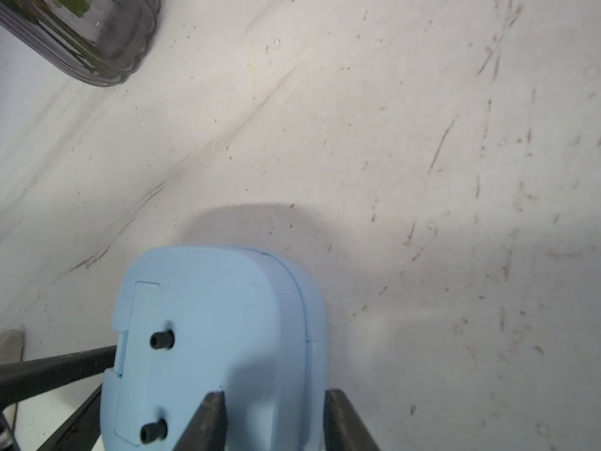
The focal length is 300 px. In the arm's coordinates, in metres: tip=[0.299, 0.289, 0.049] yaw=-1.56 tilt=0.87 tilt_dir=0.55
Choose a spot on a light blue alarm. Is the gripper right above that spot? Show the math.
Light blue alarm: at (219, 318)
Where the gripper would land: (274, 407)
Error right in the image: about -0.019 m
Error up in the image: about 0.025 m
Image right, in the arm's axes = (cos(yaw), sin(yaw)) = (cos(-1.56), sin(-1.56)) = (0.011, -1.000)
Image up, in the arm's axes = (-sin(yaw), cos(yaw)) = (1.000, 0.011)
Move = error right * image right + error up * image up = -0.019 * (0.011, -1.000) + 0.025 * (1.000, 0.011) = (0.025, 0.019) m
New position = tip + move = (0.299, 0.289) + (0.025, 0.019) = (0.324, 0.308) m
Distance to move = sqrt(0.025^2 + 0.019^2) = 0.031 m
Lined up (within 0.02 m)? 0.031 >= 0.02, so no
